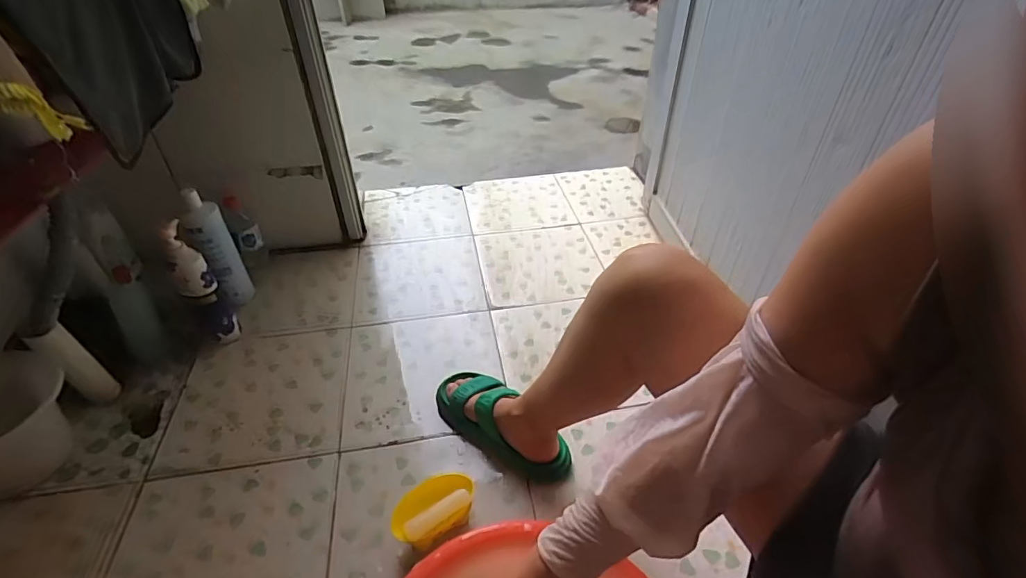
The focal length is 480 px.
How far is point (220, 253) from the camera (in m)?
0.990
